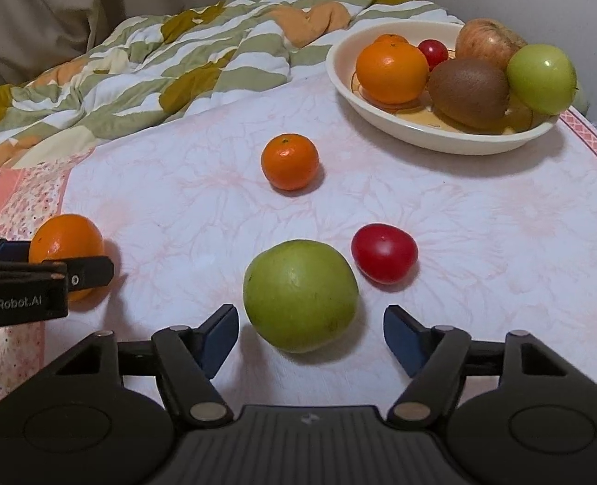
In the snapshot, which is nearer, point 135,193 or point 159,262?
point 159,262

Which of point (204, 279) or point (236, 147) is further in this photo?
point (236, 147)

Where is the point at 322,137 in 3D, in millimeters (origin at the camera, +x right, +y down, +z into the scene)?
(18, -78, 252)

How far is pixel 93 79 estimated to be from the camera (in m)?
0.705

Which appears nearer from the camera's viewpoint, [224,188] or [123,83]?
[224,188]

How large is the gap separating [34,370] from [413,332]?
9.47 inches

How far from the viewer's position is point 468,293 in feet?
0.563

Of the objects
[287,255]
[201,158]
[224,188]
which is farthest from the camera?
[201,158]

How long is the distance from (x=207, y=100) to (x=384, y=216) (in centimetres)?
47.0

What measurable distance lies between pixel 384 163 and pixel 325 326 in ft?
0.444

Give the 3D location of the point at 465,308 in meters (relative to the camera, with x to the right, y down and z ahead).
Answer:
(0.088, 0.036, 0.168)

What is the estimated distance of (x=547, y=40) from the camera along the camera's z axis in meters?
0.590

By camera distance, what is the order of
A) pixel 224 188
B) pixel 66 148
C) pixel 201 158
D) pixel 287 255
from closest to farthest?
1. pixel 287 255
2. pixel 224 188
3. pixel 201 158
4. pixel 66 148

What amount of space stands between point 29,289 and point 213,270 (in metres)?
0.110

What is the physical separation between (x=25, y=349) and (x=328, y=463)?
252 millimetres

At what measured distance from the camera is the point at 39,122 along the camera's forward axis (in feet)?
2.204

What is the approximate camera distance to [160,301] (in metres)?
0.196

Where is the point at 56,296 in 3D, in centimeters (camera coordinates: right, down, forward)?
(-10.8, 2.5, 12.6)

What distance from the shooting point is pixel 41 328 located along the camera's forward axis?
195mm

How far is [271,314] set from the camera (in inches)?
5.50

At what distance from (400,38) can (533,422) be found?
0.311m

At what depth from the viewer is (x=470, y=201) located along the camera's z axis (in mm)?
203

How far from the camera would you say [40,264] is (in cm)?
12.9
